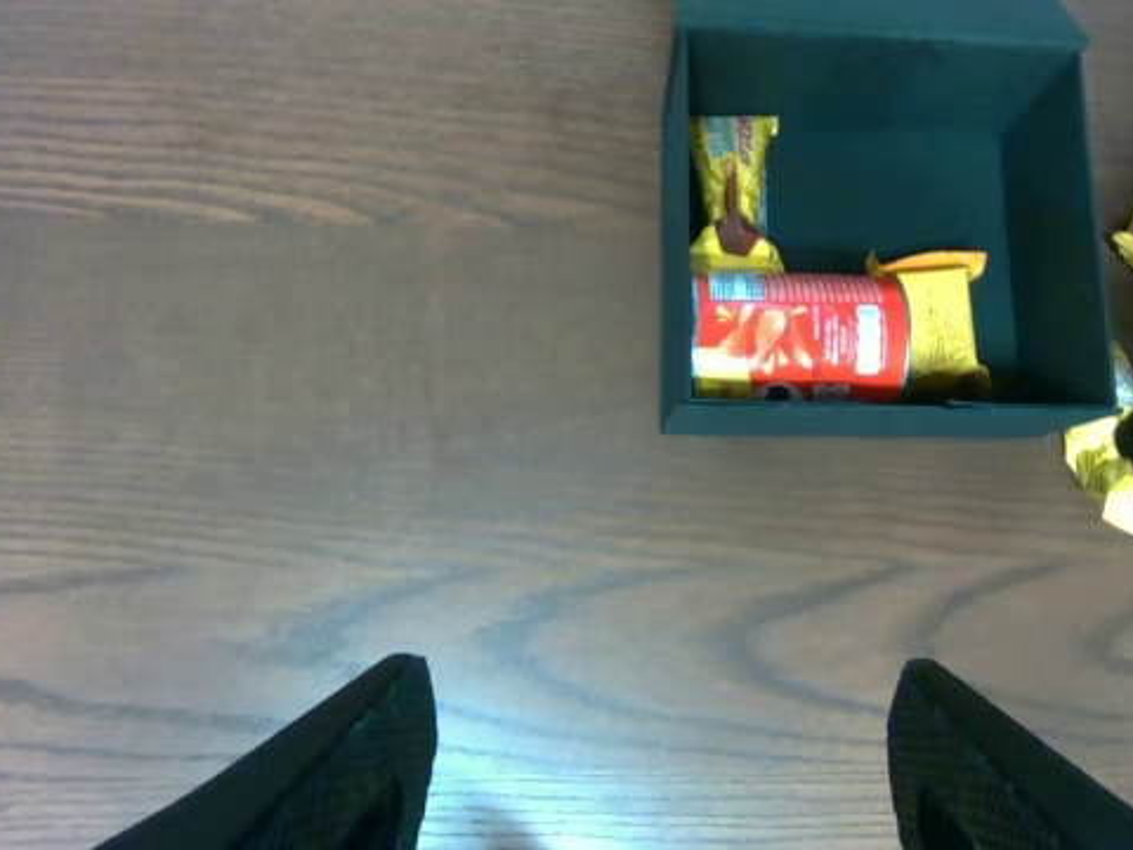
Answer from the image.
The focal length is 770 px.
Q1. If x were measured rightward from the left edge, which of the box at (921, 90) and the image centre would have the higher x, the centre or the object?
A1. The object.

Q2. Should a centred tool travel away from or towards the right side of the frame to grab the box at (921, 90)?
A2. Towards.

